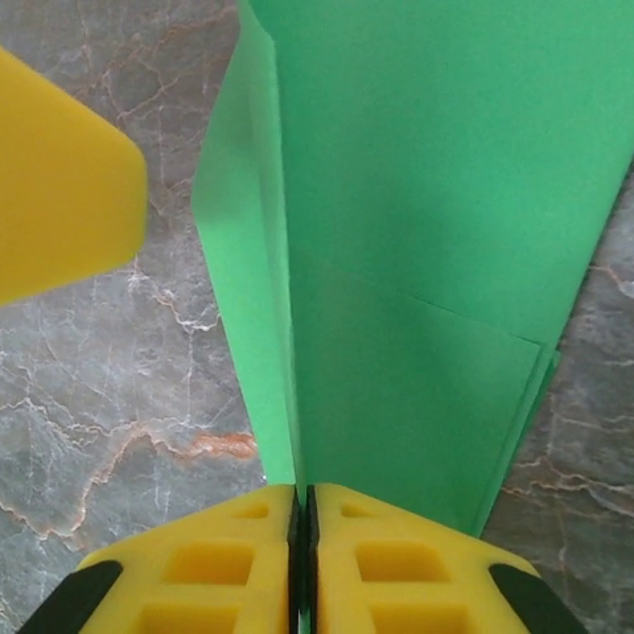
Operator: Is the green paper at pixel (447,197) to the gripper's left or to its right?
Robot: right
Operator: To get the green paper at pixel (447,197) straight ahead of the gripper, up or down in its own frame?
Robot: up
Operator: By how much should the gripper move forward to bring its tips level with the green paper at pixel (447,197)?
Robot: 25 mm
